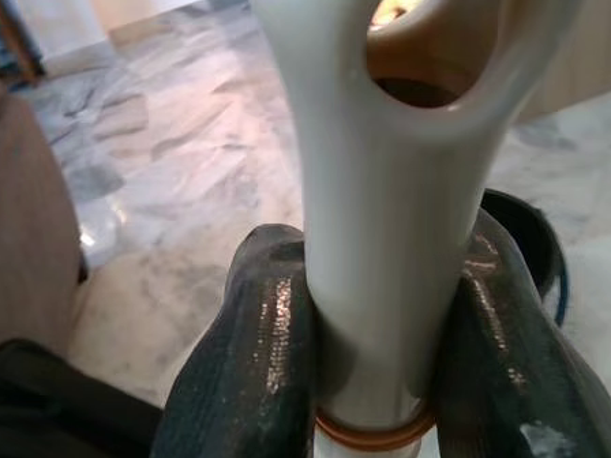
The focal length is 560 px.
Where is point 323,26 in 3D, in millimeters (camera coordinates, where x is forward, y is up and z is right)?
(59, 22, 2)

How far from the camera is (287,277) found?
0.076m

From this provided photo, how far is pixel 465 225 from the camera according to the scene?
64 millimetres

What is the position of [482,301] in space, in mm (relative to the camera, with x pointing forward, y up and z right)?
(69, -9, 22)

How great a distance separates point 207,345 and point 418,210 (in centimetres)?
3.8

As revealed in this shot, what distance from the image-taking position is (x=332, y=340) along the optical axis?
0.076m

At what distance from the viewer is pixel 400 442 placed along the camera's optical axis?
89mm

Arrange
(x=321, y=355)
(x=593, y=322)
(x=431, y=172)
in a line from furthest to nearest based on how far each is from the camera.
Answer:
(x=593, y=322), (x=321, y=355), (x=431, y=172)

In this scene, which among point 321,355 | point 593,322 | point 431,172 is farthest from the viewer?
point 593,322

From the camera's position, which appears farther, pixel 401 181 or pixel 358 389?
pixel 358 389

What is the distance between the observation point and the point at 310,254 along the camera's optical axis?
0.071 meters

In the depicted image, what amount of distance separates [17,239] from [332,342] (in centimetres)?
98.1

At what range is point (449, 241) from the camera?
6.4cm

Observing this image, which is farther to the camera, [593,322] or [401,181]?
[593,322]

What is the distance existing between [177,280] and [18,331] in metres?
0.476

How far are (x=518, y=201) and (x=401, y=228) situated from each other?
80.7cm

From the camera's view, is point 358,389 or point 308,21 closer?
point 308,21

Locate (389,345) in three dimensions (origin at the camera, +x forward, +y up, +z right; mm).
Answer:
(74, -15, 11)

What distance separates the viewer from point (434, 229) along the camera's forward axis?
62 millimetres

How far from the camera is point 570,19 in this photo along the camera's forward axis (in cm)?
6.6

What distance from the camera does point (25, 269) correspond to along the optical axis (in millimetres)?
926
